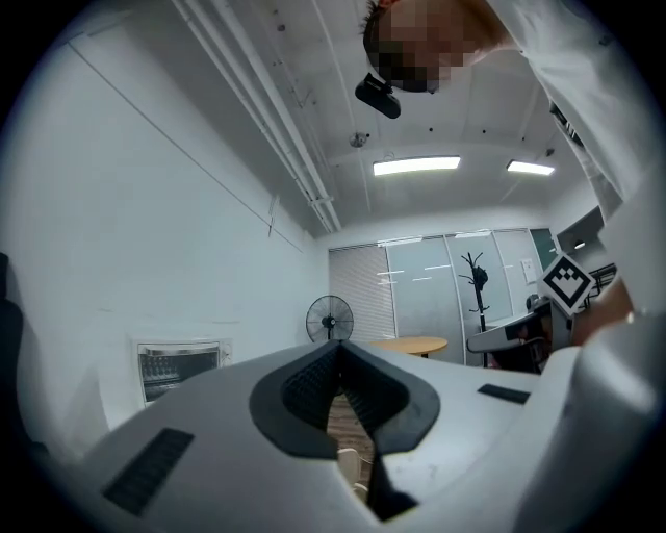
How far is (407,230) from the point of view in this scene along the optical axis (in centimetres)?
263.2

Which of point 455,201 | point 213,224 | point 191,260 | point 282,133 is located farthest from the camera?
point 455,201

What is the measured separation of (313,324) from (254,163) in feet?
6.946

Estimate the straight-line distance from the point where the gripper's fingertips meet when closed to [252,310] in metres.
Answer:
1.463

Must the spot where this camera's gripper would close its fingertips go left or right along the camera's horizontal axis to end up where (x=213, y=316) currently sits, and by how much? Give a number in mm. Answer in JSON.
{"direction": "left", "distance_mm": 871}

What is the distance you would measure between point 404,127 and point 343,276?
2.649 metres

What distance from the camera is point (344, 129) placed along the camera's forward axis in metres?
1.976

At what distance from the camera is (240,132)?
124.1cm

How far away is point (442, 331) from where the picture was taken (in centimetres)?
205.2

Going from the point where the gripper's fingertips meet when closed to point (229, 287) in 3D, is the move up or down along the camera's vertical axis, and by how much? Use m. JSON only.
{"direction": "down", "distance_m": 0.125}

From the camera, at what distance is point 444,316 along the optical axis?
6.900 ft

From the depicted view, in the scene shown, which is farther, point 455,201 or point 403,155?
point 455,201

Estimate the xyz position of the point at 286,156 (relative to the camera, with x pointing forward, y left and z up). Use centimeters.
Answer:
(143.2, 51.9, 115.3)

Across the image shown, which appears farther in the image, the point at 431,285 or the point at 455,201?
the point at 455,201

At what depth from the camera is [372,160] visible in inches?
92.11

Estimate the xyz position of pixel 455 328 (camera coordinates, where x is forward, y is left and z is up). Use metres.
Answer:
(2.007, -1.860, -0.985)

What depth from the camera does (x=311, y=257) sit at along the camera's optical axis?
276.6cm

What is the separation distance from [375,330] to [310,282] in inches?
51.36

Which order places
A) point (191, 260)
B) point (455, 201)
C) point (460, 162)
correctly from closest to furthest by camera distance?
point (191, 260) < point (460, 162) < point (455, 201)

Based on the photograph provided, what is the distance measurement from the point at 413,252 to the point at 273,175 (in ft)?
8.084

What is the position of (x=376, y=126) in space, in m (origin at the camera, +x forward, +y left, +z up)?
(1.898, -0.617, 2.123)

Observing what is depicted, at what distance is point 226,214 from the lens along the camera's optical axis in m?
1.117

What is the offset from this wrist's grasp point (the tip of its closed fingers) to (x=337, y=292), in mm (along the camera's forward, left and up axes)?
(2528, -26, -401)

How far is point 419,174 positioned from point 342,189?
5.106ft

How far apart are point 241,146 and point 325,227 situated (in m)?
1.809

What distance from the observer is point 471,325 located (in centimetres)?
194.2

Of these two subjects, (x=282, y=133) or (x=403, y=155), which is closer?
(x=282, y=133)
